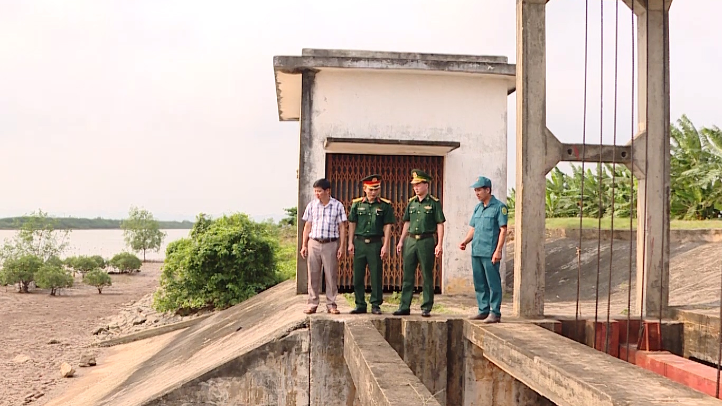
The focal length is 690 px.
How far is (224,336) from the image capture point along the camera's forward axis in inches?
383

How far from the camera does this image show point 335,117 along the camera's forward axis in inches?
414

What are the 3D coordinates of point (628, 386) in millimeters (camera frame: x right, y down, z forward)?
(1633, 1125, 4298)

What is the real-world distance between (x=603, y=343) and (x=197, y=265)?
972 cm

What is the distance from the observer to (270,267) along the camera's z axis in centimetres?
1501

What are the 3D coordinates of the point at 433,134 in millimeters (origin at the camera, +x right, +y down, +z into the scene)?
(1118, -1059, 10717)

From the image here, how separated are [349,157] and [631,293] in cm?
462

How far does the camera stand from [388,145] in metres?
10.4

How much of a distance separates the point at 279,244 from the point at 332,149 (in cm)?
793

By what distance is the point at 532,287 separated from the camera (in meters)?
7.14

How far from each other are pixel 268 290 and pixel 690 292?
772 cm

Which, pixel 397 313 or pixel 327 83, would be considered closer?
pixel 397 313

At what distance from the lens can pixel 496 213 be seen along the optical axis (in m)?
6.81

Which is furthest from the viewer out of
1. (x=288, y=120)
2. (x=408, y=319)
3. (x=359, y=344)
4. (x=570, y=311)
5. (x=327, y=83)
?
(x=288, y=120)

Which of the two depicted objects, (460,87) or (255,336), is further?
(460,87)

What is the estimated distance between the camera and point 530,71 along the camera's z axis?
23.5 ft

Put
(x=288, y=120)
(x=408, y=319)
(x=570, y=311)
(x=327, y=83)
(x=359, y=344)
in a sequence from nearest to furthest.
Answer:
(x=359, y=344)
(x=408, y=319)
(x=570, y=311)
(x=327, y=83)
(x=288, y=120)

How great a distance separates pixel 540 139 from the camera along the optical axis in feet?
23.4

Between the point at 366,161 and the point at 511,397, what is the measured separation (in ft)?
17.0

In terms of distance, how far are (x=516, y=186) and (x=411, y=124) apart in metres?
3.70

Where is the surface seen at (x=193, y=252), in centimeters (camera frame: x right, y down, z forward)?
(-355, 105, 1438)

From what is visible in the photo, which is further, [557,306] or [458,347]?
[557,306]

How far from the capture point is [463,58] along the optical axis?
10.5m
